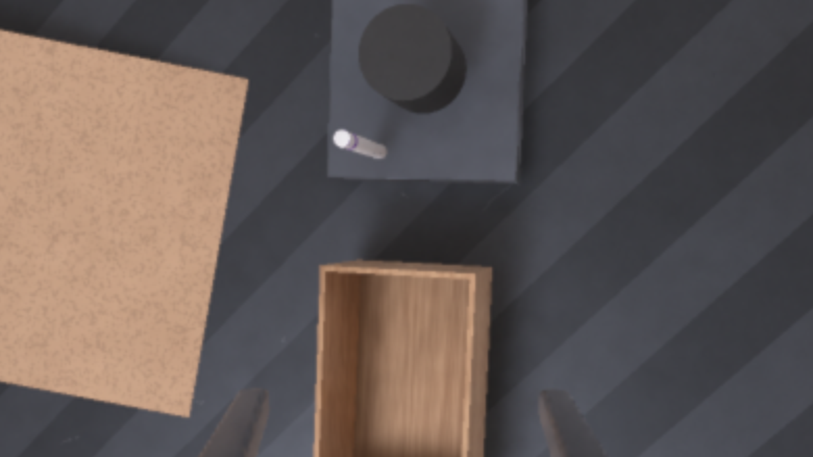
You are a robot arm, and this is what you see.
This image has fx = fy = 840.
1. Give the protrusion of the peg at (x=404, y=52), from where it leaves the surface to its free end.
approx. 3 centimetres
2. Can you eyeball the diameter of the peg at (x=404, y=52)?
approx. 3 centimetres
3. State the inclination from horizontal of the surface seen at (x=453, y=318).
approx. 0°
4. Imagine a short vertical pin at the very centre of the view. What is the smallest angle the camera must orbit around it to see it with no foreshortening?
approx. 77°
